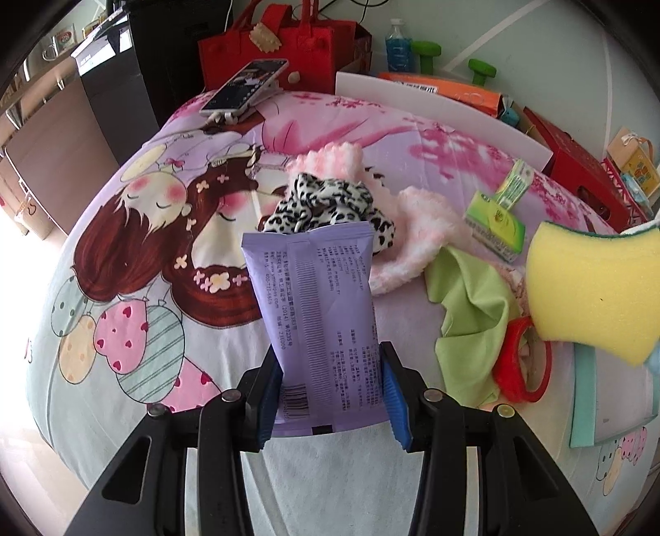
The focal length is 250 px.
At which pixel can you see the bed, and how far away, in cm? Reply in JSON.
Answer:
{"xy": [124, 330], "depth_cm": 14.7}

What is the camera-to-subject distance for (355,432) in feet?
0.427

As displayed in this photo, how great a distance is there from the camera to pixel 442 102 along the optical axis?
0.988 ft

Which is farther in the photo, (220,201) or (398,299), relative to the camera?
(220,201)

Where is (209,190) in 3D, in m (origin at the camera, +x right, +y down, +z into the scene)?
(-0.110, -0.086, 0.205)

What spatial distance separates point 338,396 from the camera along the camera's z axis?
0.331 ft

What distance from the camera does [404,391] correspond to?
8.2 cm

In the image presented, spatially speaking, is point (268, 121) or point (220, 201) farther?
point (268, 121)

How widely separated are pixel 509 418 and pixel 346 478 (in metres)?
0.102

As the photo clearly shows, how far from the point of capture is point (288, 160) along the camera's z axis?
0.234m

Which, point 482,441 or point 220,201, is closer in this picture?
point 482,441

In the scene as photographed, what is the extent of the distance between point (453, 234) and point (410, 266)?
37mm

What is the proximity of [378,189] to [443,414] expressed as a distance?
0.180 m

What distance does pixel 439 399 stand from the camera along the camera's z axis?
7.5 cm

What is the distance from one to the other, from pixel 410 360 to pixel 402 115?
34.4 cm

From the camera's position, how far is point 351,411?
4.02 inches

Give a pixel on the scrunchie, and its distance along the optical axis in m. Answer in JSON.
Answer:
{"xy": [326, 202], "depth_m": 0.141}

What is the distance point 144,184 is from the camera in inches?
7.79

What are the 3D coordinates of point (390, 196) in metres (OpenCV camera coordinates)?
(0.051, -0.072, 0.198)
